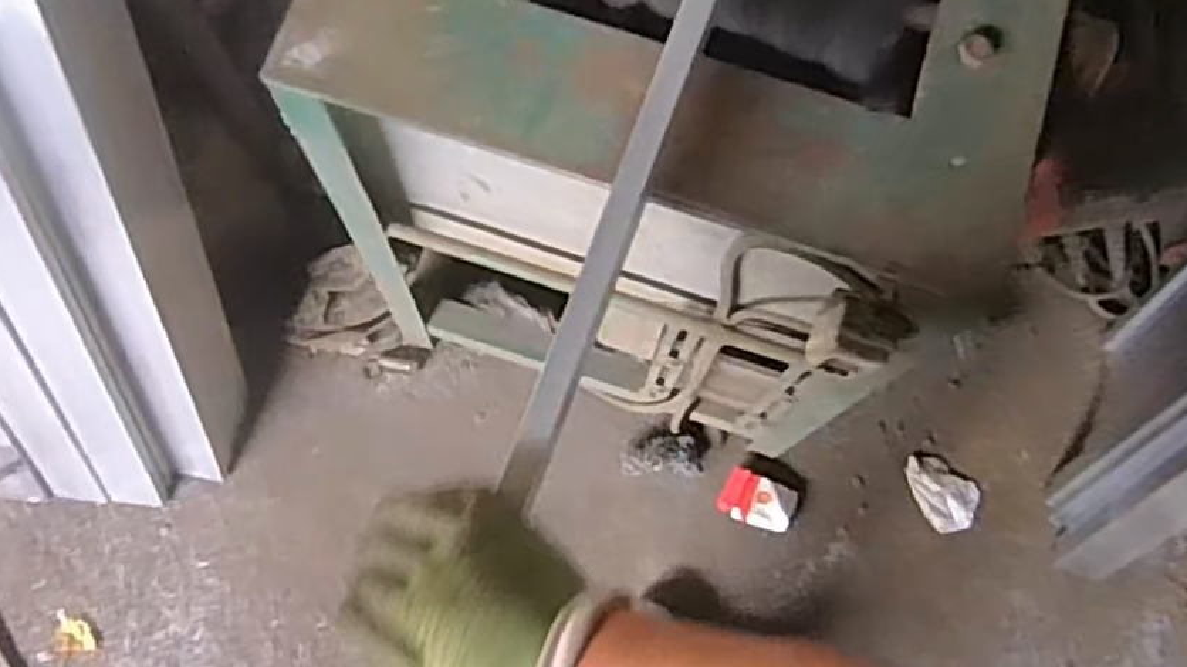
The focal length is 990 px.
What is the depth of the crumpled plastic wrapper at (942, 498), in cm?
147.0
